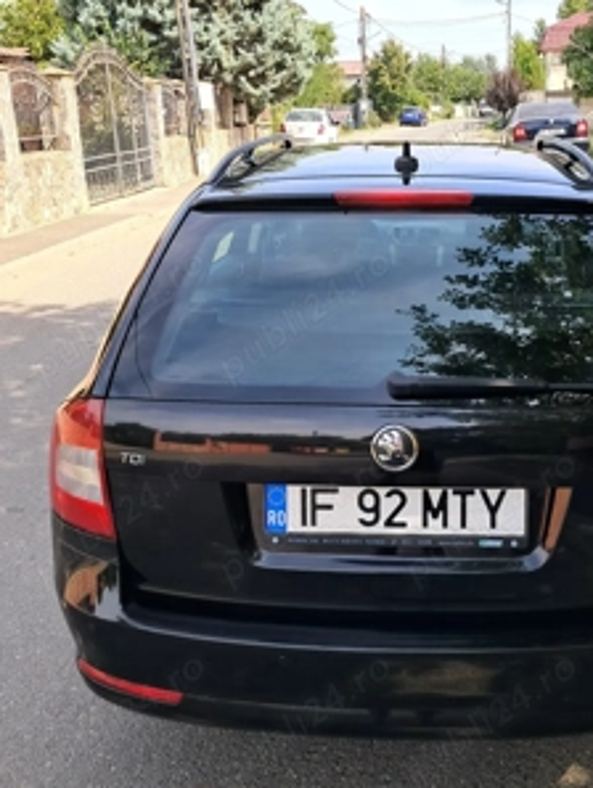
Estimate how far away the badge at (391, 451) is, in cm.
157.5
